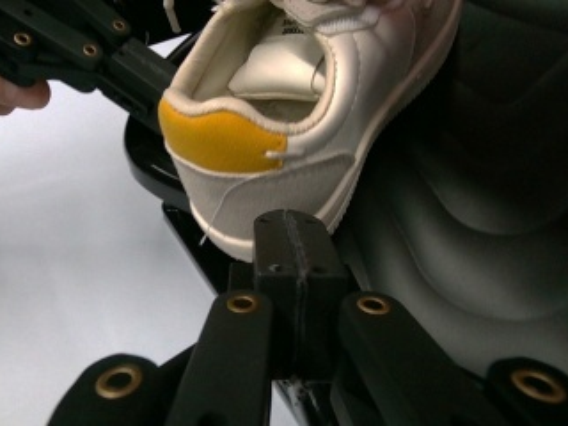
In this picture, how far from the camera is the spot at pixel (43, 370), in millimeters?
225
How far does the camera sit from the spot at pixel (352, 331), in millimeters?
66
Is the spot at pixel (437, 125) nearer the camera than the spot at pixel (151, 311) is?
Yes.
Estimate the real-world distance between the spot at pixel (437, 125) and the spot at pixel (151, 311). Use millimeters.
204
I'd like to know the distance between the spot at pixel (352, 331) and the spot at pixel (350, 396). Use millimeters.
14
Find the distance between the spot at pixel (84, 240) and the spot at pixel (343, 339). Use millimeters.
276
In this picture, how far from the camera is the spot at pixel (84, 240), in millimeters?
289
